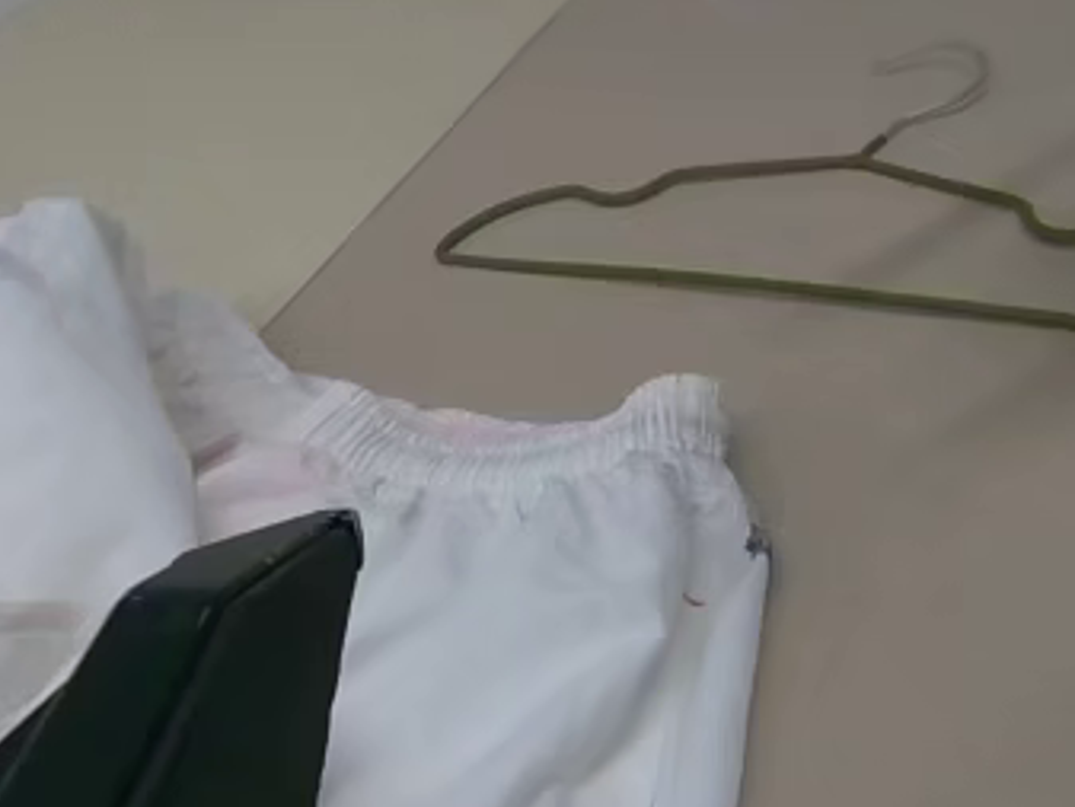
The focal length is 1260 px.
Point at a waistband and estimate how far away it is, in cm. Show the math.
Pixel: (384, 438)
Opposite edges: (307, 436), (725, 432)
Size in the image = √((725 − 307)² + (436 − 432)²) = 418 px
True size ≈ 11.3 cm
Depth = focal length × true size / size in the image = 1260 × 11.3 / 418 = 34.1 cm
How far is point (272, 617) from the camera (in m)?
0.084
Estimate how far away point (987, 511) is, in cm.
31.0
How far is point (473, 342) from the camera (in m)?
0.405
